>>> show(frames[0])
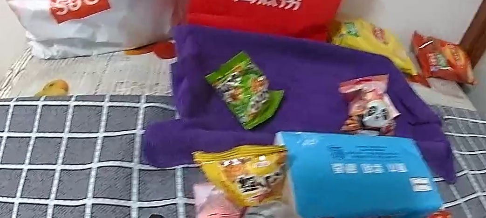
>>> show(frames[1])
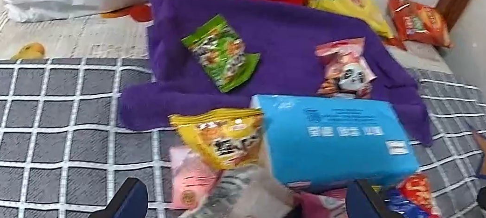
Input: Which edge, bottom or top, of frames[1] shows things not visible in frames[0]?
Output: Bottom.
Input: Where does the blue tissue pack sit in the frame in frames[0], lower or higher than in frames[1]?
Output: Lower.
